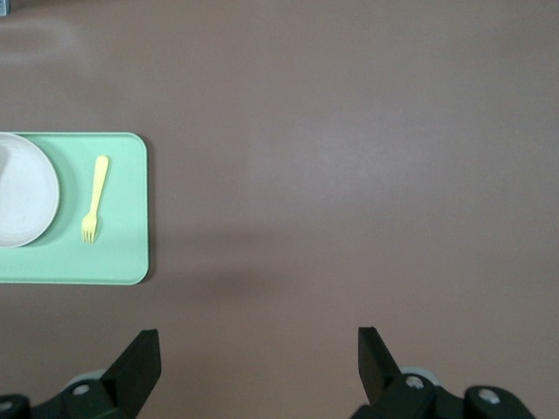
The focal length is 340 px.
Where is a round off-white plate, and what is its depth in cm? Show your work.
Pixel: (30, 191)
Edges: (29, 141), (29, 242)
Apparent size = 242 - 141 = 101 px
Real size ≈ 17.5 cm
Depth = focal length · real size / apparent size = 340 · 17.5 / 101 = 58.9 cm
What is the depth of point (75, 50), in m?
0.580
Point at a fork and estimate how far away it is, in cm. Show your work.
Pixel: (101, 163)
Edges: (86, 243), (102, 155)
Apparent size = √((102 - 86)² + (243 - 155)²) = 89 px
Real size ≈ 15.7 cm
Depth = focal length · real size / apparent size = 340 · 15.7 / 89 = 60.0 cm
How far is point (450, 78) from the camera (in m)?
0.563
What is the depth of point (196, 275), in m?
0.595
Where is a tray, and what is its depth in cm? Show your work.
Pixel: (57, 257)
Edges: (74, 133), (74, 283)
Apparent size = 283 - 133 = 150 px
Real size ≈ 26.6 cm
Depth = focal length · real size / apparent size = 340 · 26.6 / 150 = 60.3 cm
